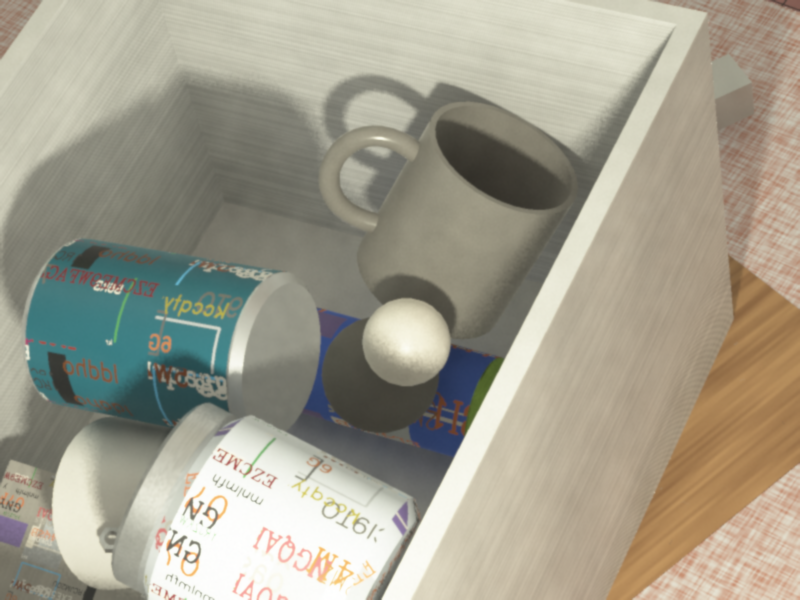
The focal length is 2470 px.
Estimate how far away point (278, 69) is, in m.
1.233
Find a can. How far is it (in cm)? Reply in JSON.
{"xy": [169, 335], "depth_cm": 102.2}
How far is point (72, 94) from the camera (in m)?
1.178
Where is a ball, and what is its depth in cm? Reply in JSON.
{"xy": [406, 342], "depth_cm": 110.4}
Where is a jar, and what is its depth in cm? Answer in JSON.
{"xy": [258, 518], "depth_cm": 93.2}
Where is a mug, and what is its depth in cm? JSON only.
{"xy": [452, 220], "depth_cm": 112.8}
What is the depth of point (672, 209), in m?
1.105
